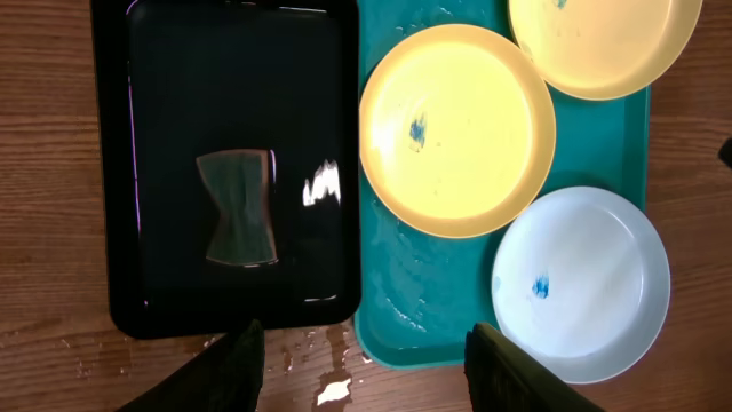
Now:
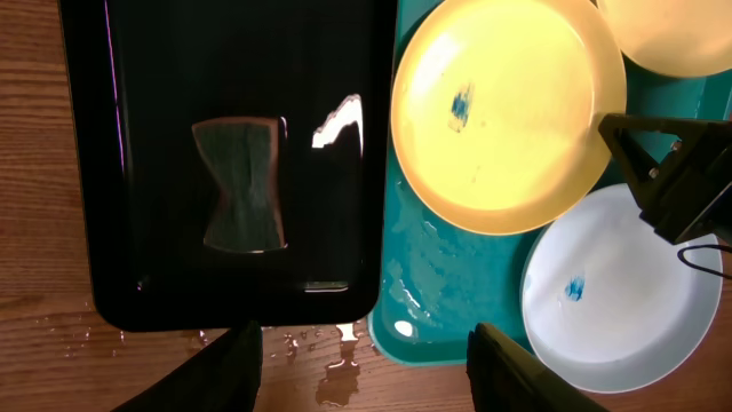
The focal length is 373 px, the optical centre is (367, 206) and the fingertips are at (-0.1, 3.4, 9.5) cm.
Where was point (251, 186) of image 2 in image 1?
[246, 206]
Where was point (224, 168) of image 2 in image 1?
[223, 191]
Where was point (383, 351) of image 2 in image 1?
[373, 358]
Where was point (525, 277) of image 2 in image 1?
[494, 280]
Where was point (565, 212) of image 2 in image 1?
[521, 212]
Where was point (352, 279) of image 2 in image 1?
[339, 288]
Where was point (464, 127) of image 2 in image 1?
[423, 148]
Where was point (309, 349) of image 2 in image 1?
[303, 360]
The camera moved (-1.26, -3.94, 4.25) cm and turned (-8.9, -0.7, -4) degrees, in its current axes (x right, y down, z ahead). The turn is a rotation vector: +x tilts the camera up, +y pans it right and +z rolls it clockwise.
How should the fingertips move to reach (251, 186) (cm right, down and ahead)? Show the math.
Same point in image 1: (246, 206)
Lens distortion: small
Without the rotation = (246, 206) rotated by (8.9, 0.7, 4) degrees = (252, 139)
Parallax in y = 139 - 186 = -47 px
Pixels from centre = 139 - 206 = -67 px
Depth = (focal length * move down - pixels from centre * move ahead) / parallax = (373 * (-3.94) - (-67) * 4.25) / (-47) = (-1469.62 - (-284.75)) / (-47) = -1184.87 / (-47) = 25.2 cm
Right of the camera = (x - centre x) * depth / focal length = (251 - 367) * 25.2 / 373 = -7.8 cm
Down from the camera = (y - centre y) * depth / focal length = (186 - 206) * 25.2 / 373 = -1.4 cm
Offset = (right, down, depth) - fingertips = (-7.8, -1.4, 25.2) - (-0.1, 3.4, 9.5) = (-7.7, -4.8, 15.7) cm
Between the fingers? no
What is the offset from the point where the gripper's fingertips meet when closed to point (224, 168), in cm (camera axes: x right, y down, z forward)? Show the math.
Same point in image 1: (223, 191)
Lens distortion: small
Without the rotation = (223, 191) rotated by (8.9, 0.7, 4) degrees = (229, 122)
Parallax in y = 122 - 168 = -46 px
Pixels from centre = 122 - 206 = -84 px
Depth = (focal length * move down - pixels from centre * move ahead) / parallax = (373 * (-3.94) - (-84) * 4.25) / (-46) = (-1469.62 - (-357)) / (-46) = -1112.62 / (-46) = 24.2 cm
Right of the camera = (x - centre x) * depth / focal length = (224 - 367) * 24.2 / 373 = -9.3 cm
Down from the camera = (y - centre y) * depth / focal length = (168 - 206) * 24.2 / 373 = -2.5 cm
Offset = (right, down, depth) - fingertips = (-9.3, -2.5, 24.2) - (-0.1, 3.4, 9.5) = (-9.2, -5.9, 14.7) cm
Between the fingers? no
